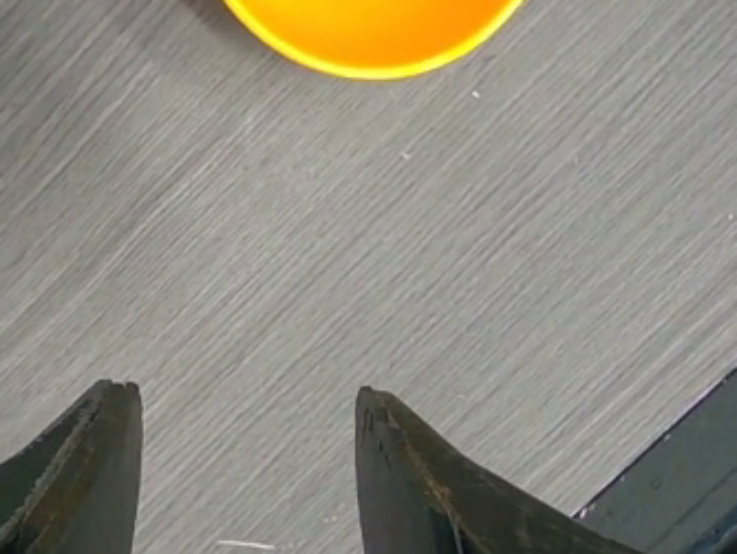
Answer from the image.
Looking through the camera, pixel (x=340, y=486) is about 35.7 cm away.
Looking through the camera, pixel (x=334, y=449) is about 35.2 cm away.
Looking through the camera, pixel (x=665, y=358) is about 38.5 cm away.
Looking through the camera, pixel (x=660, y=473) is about 39.9 cm away.
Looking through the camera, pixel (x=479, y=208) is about 34.4 cm away.
